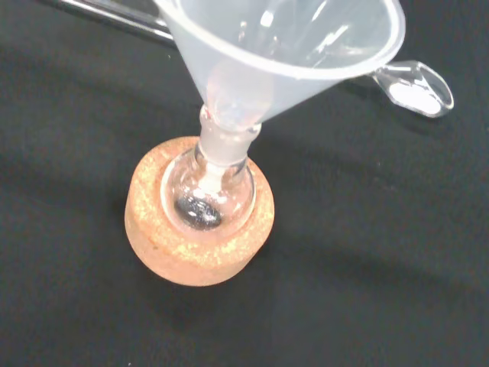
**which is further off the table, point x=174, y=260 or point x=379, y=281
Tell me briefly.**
The one that's higher is point x=174, y=260.

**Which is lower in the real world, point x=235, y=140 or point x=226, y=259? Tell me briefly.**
Of point x=235, y=140 and point x=226, y=259, point x=226, y=259 is lower.

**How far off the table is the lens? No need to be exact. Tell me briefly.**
The camera is 9 inches above the table.

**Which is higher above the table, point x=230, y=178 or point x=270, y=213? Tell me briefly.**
The one that's higher is point x=230, y=178.

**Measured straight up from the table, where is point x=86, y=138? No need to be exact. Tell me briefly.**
Measured up from the table, point x=86, y=138 is at 0 inches.

